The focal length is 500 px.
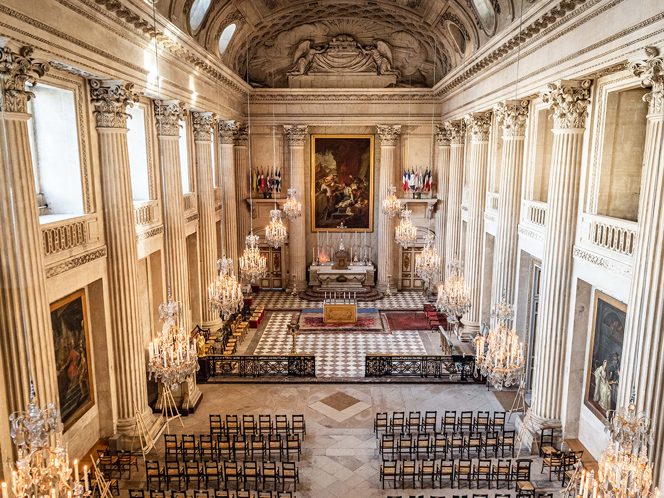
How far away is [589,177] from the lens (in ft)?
31.4

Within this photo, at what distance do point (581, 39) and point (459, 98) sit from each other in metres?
9.30

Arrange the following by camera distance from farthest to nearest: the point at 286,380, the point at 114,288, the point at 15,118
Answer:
1. the point at 286,380
2. the point at 114,288
3. the point at 15,118

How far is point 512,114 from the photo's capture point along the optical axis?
12492mm

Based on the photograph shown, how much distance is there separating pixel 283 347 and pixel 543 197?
935 cm

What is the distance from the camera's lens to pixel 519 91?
12.0 m

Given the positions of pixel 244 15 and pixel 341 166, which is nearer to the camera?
pixel 244 15

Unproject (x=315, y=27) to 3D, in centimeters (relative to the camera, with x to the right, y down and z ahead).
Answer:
(-69, -906, 2053)

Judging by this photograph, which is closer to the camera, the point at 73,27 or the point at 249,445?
the point at 73,27

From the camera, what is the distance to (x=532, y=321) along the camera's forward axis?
1278 cm

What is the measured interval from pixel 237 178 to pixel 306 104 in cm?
435

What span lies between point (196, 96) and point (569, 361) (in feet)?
38.2

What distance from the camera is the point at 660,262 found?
688 centimetres

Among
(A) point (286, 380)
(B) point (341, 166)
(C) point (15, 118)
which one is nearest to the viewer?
(C) point (15, 118)

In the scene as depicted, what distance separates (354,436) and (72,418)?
227 inches

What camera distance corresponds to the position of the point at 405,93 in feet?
70.4

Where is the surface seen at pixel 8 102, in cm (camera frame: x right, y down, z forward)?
(-418, -189, 647)

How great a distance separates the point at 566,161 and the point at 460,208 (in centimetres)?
971

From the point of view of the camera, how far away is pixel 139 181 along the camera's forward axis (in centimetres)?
1221

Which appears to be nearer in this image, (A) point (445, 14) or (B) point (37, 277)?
(B) point (37, 277)

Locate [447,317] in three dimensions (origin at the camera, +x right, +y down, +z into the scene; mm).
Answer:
(4291, 2530, 18547)

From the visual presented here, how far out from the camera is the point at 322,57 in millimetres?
21406

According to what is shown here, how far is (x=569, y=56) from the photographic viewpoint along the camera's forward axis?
933 cm
